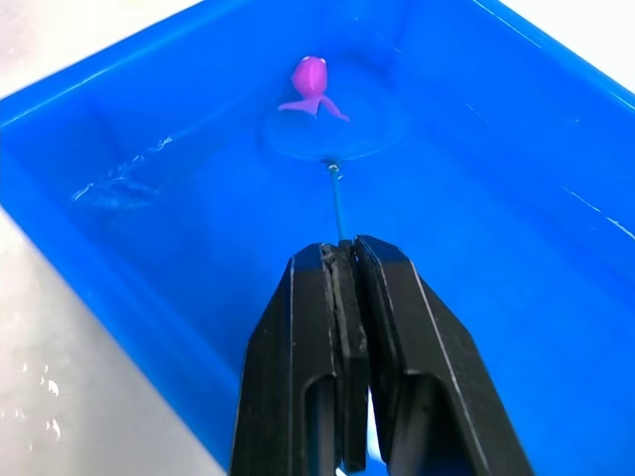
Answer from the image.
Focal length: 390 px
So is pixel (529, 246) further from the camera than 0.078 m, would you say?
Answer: yes
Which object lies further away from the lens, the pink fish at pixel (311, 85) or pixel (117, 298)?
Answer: the pink fish at pixel (311, 85)
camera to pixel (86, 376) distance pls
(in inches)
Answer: about 6.1 in
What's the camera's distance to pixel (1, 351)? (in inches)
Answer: about 6.2 in
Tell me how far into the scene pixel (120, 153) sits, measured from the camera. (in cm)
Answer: about 16.3 cm
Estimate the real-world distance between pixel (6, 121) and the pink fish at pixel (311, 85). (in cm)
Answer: about 12.1 cm
